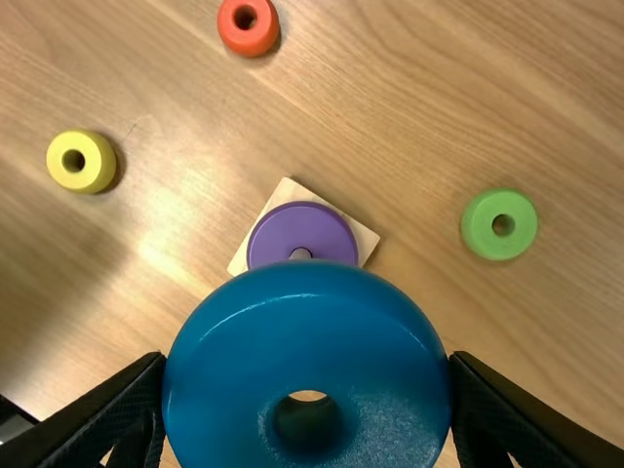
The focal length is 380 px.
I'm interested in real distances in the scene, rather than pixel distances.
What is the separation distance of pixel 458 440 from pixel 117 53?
0.330 metres

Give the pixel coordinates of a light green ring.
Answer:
[499, 223]

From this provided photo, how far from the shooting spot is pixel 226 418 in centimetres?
8.1

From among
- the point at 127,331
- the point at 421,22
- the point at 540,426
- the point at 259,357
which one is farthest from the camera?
the point at 127,331

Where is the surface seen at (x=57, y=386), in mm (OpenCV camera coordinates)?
(-212, 129, 319)

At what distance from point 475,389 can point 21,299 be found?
14.23 inches

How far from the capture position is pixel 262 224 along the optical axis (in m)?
0.259

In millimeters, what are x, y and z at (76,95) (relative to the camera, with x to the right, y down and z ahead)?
(-179, -110, 292)

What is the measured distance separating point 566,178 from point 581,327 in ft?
0.389

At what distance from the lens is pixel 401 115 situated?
28.4 centimetres

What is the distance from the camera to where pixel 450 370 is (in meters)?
0.087

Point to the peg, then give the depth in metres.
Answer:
[299, 247], 0.258 metres

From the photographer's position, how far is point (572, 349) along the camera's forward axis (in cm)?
29.9

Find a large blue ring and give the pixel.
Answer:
[234,337]

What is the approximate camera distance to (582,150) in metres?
0.281

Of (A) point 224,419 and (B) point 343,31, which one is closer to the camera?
(A) point 224,419

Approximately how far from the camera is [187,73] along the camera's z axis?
0.287 meters

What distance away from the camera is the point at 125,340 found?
313 mm

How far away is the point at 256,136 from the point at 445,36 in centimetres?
15.7

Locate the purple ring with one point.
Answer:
(303, 225)

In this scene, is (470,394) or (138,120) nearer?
(470,394)
